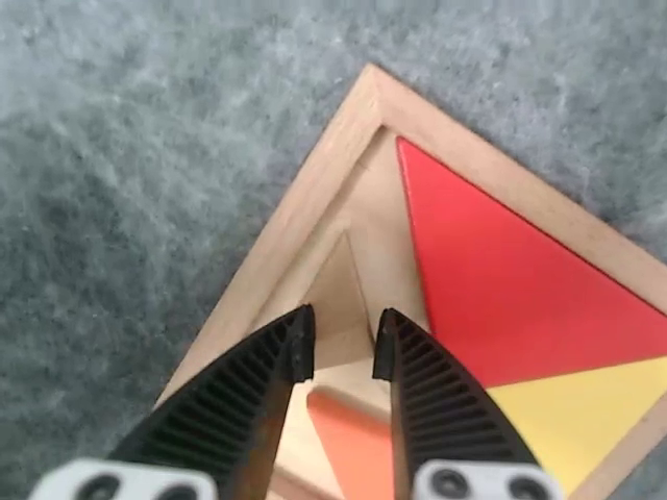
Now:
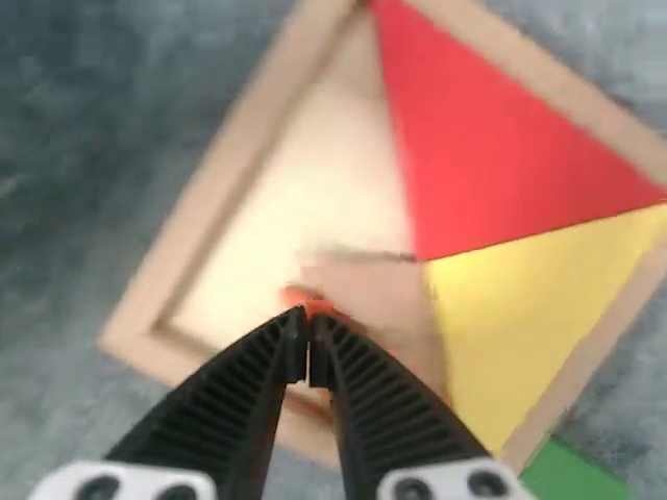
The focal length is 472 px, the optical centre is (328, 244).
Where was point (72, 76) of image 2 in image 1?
[93, 288]
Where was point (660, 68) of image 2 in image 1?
out of view
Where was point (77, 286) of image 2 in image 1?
hidden
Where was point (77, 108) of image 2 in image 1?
[103, 314]
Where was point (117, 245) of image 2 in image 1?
hidden
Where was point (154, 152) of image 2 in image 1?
[177, 340]
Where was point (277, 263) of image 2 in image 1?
[302, 420]
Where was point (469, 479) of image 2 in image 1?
on the gripper
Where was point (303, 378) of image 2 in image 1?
on the gripper
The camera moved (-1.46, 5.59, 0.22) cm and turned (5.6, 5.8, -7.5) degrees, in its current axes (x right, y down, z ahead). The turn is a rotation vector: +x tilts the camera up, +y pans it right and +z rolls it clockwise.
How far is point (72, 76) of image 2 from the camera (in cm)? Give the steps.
In image 1: (93, 288)
Lens distortion: small
With the camera's turn undone = (93, 288) rotated by (-5.6, -5.8, 7.5) degrees = (20, 302)
Parallax in y = 302 - 76 = 226 px
Pixels from centre = 302 - 244 = 58 px
Depth = (focal length * move down - pixels from centre * move ahead) / parallax = (472 * 5.59 - 58 * 0.22) / 226 = (2638.48 - 12.76) / 226 = 2625.72 / 226 = 11.6 cm
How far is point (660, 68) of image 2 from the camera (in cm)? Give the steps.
In image 1: out of view, so can't triangulate
Depth by eye: about 12.4 cm
